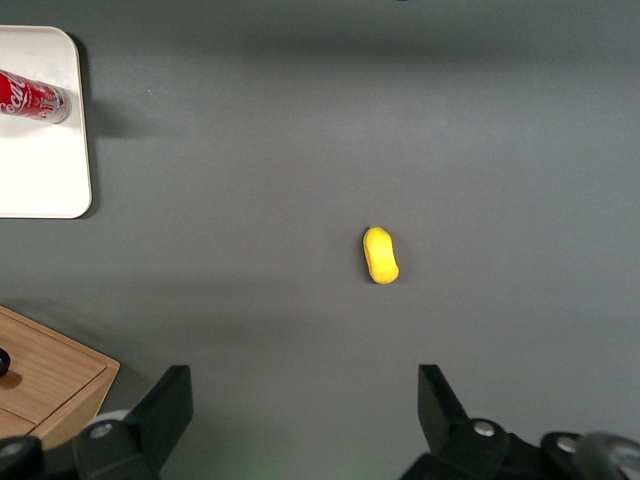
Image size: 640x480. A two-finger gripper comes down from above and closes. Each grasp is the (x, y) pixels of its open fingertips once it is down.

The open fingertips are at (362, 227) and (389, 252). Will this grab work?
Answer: No

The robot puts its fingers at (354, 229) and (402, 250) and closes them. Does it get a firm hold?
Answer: Yes

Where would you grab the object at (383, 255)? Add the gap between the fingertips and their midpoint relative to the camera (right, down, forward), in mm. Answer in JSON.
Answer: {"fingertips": [[359, 258], [397, 248]], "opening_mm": 61, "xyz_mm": [82, 20, 593]}

